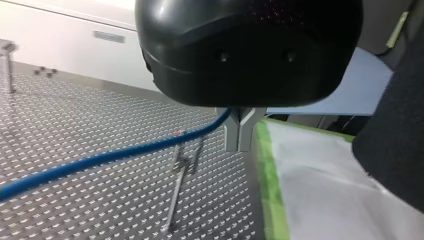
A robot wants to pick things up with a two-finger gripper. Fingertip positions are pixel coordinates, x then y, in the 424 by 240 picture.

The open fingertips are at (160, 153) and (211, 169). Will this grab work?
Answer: Yes

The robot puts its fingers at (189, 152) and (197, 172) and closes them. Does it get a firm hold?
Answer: Yes

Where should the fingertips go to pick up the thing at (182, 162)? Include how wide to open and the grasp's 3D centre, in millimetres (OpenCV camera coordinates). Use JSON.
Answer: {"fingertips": [[164, 154], [206, 168]], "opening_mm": 58, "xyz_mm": [-38, 42, 394]}

